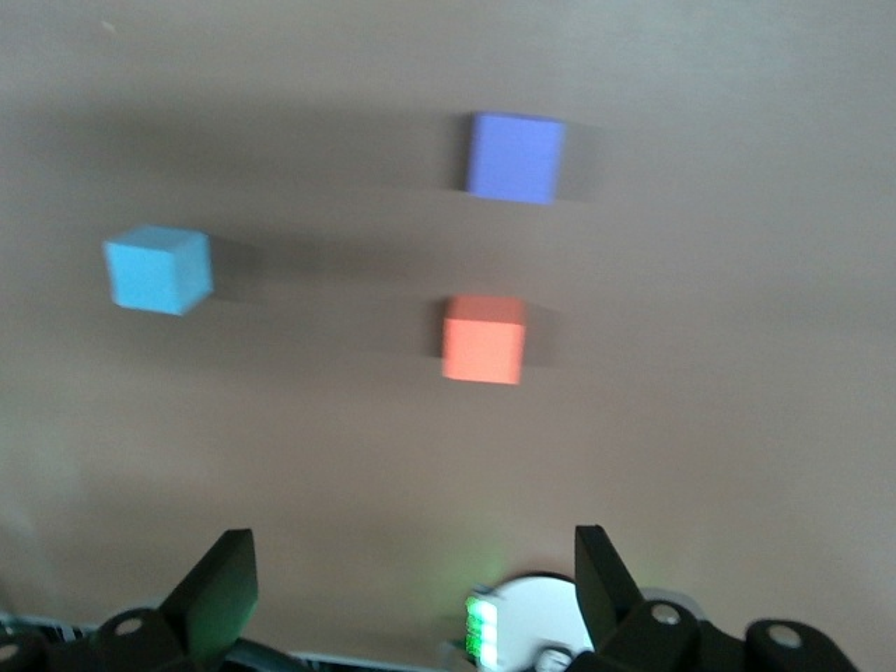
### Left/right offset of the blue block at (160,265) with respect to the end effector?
Probably 9.5 inches to the left.

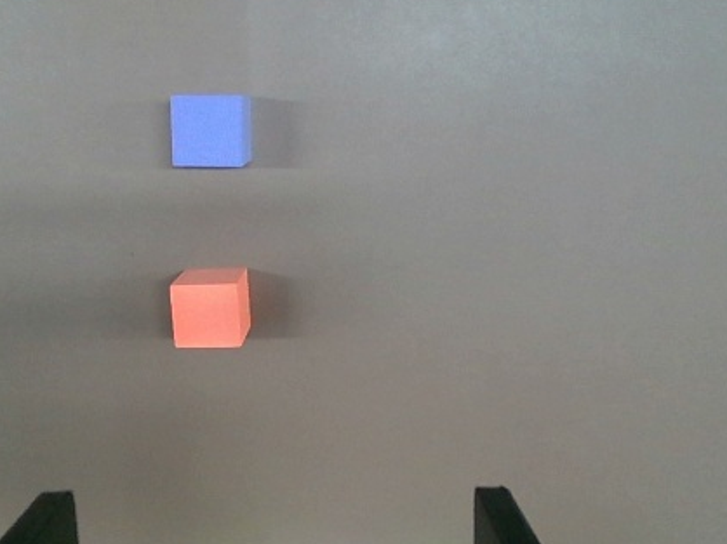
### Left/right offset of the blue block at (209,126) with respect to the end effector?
Probably 3.1 inches to the left.

